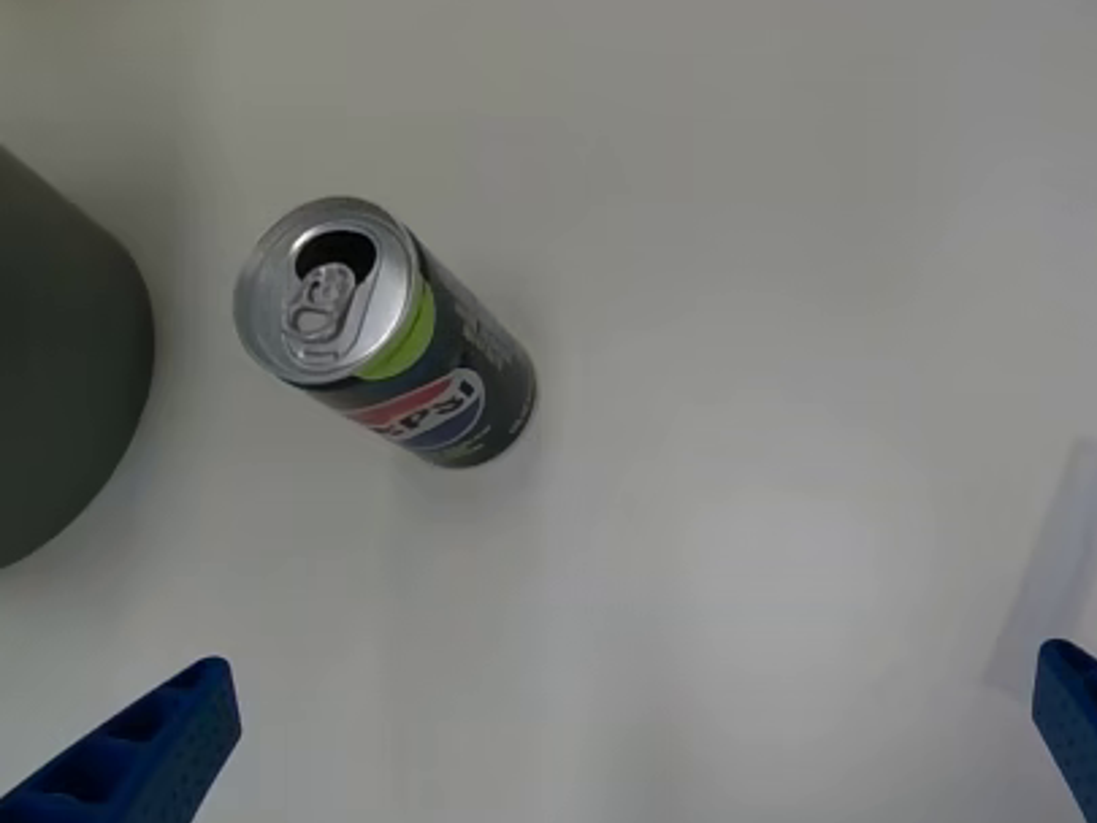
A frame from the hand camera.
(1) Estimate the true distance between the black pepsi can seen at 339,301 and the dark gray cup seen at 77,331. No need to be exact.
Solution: 6 in.
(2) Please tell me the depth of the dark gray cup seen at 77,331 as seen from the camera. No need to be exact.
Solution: 14 in.
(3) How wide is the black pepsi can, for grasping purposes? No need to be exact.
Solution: 2 in.
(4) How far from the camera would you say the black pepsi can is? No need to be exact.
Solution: 11 in.
